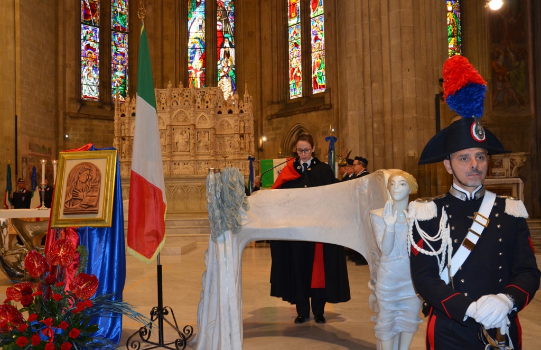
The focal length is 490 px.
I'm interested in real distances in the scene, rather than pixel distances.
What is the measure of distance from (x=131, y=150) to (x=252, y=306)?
9.13 meters

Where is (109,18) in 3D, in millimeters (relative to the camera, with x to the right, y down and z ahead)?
(-6147, -5985, 18797)

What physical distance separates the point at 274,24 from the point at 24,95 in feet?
29.3

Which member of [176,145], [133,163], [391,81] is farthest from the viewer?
[176,145]

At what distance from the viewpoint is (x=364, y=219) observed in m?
3.00

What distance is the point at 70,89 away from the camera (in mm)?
17469

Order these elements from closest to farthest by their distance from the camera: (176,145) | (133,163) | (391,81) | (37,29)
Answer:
1. (133,163)
2. (391,81)
3. (176,145)
4. (37,29)

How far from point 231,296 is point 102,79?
1718 cm

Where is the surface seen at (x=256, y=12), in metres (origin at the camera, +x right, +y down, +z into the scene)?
(-0.54, -6.24, 18.89)

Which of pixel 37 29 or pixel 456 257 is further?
pixel 37 29

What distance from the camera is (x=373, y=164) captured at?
1042 cm

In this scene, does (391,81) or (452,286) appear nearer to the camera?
(452,286)

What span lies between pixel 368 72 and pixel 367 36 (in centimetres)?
77

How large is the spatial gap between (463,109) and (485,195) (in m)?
0.33

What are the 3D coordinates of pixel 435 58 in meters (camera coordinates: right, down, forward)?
(3.48, -2.46, 10.41)

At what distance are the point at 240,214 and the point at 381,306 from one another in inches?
45.1

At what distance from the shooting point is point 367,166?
10469 mm

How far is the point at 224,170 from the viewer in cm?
337

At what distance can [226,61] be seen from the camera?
19.6 m

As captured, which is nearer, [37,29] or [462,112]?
[462,112]

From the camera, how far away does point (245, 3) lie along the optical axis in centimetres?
1914

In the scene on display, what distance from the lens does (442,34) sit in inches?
416

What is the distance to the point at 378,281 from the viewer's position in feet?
8.70
